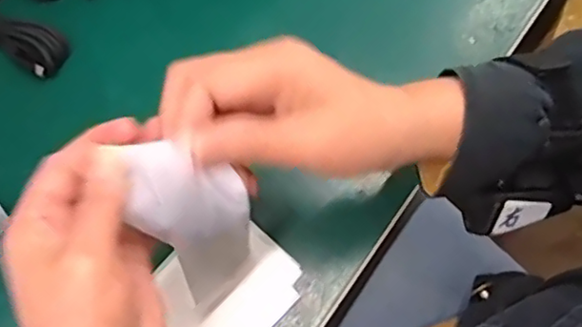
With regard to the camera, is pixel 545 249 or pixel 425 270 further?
pixel 545 249

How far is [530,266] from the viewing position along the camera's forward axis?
818 millimetres

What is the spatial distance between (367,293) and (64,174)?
331mm

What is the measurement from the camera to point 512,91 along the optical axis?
1.075ft

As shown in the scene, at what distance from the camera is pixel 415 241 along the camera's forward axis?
53.1 centimetres

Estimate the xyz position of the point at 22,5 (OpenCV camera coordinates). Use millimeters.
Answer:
(-214, -126, 492)

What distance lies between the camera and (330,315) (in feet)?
1.35

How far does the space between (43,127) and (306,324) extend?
0.821 feet

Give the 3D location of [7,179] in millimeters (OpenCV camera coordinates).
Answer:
(-208, 12, 452)

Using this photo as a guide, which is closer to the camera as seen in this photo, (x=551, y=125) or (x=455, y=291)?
(x=551, y=125)

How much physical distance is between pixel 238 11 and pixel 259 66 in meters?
0.26

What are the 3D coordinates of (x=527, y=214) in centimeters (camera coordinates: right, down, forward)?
(14.4, 3.1, 37.5)

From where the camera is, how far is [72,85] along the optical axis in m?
0.49

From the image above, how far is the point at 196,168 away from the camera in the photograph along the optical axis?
0.28m

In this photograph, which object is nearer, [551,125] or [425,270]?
[551,125]

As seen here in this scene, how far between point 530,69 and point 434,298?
0.23 m

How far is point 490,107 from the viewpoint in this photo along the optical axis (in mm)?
321

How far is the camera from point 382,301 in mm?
533

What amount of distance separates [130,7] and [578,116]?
0.34 metres

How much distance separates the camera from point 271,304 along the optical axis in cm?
40.7

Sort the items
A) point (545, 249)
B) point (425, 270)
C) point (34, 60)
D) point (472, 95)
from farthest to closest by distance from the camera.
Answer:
1. point (545, 249)
2. point (425, 270)
3. point (34, 60)
4. point (472, 95)

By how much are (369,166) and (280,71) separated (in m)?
0.06

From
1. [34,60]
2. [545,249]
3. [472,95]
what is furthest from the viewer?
[545,249]
